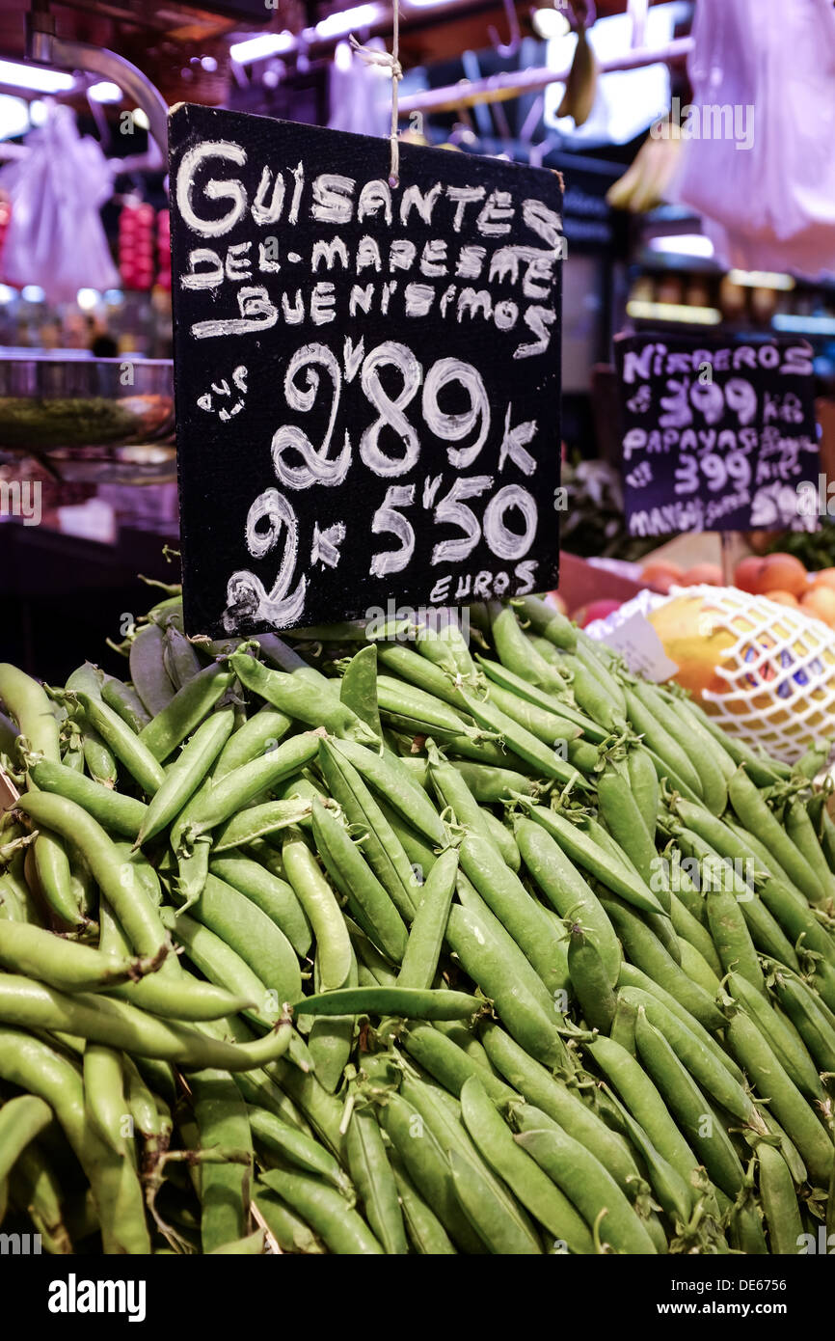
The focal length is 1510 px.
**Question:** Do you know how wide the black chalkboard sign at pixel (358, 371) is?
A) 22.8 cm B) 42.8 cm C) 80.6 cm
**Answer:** A

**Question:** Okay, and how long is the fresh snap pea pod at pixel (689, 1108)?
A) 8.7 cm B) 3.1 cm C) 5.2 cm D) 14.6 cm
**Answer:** A

